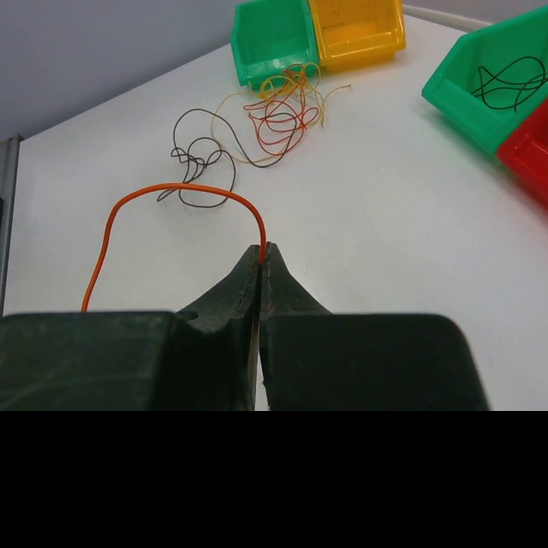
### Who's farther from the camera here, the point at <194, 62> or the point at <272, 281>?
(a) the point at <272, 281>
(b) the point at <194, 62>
b

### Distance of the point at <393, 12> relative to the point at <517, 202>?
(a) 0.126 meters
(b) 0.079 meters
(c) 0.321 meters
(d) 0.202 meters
c

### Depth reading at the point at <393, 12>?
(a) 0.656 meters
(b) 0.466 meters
b

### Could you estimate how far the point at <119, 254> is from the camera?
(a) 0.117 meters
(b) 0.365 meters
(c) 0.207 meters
b

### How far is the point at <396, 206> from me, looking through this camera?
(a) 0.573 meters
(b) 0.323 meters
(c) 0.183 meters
b

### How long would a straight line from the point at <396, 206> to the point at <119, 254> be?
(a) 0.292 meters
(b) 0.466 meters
a

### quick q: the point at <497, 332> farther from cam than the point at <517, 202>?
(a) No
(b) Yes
a

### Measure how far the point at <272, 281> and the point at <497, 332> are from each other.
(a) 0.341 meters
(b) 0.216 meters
b

